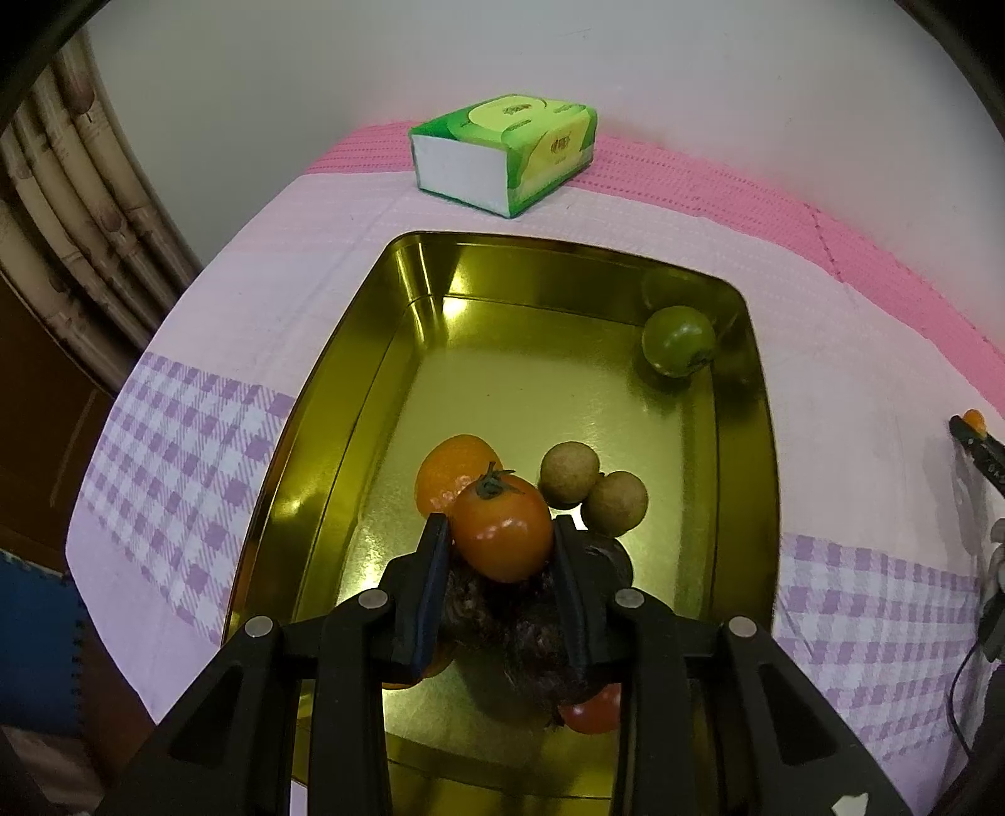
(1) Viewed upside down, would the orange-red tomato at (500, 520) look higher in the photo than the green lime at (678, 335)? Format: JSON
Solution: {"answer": "yes"}
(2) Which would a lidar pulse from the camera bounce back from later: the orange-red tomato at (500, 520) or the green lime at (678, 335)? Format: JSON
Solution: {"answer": "the green lime"}
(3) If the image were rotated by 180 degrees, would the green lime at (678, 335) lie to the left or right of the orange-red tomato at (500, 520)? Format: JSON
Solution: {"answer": "left"}
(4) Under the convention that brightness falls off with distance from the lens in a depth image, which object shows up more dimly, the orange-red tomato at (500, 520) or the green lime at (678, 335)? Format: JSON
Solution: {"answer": "the green lime"}
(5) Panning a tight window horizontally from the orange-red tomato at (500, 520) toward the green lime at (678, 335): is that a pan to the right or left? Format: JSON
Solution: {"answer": "right"}
